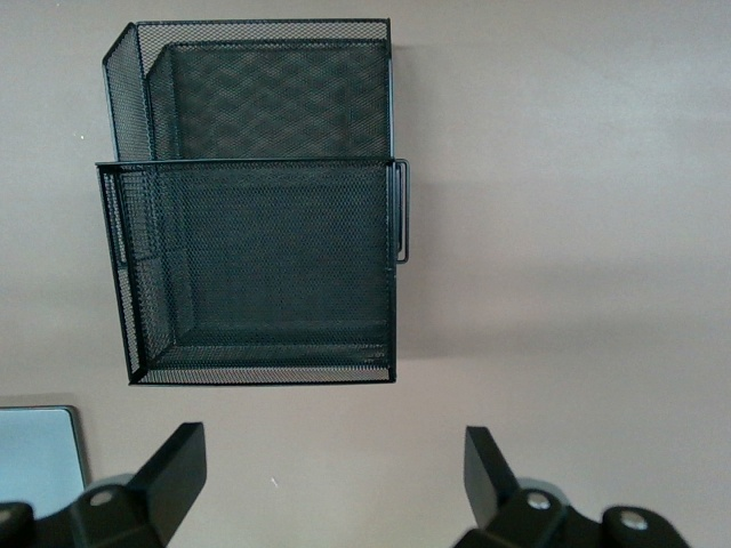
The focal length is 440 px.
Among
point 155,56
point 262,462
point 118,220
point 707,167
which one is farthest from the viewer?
point 262,462

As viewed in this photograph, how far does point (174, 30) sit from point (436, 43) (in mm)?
272

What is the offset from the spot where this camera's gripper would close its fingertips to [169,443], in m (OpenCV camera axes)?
(-0.049, -0.009, -0.031)

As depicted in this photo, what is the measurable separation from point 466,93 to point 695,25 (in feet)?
0.840

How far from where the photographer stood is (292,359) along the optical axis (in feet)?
1.446

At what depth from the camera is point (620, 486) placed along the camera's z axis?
1.970 feet

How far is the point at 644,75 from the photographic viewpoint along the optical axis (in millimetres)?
491

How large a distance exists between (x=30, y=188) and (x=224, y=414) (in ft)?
1.182

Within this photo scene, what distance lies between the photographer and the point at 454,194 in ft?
1.704

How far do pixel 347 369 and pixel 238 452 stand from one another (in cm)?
27.7

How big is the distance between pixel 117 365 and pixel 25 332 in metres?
0.120

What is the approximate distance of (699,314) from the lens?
1.799 ft

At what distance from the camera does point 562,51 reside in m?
0.486

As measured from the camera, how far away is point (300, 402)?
0.575 metres

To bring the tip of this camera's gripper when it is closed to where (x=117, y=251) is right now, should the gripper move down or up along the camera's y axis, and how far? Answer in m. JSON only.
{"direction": "up", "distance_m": 0.081}

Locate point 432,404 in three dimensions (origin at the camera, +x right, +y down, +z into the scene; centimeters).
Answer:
(8.3, 16.8, 57.6)

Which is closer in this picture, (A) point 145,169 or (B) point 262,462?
(A) point 145,169

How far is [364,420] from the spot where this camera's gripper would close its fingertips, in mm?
437

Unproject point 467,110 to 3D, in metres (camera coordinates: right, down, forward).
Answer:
(0.113, -0.188, 0.500)

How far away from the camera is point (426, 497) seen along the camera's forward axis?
60.5 cm

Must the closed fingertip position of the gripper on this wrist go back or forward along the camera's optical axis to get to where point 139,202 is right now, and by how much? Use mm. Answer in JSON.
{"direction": "forward", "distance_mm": 254}

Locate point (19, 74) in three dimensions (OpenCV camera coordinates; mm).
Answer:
(-390, -225, 491)

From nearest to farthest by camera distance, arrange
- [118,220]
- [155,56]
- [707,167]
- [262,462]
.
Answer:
[118,220] → [155,56] → [707,167] → [262,462]

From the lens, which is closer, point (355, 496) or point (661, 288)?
point (661, 288)

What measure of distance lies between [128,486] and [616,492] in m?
0.680

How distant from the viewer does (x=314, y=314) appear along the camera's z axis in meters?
0.543

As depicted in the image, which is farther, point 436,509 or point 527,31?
point 436,509
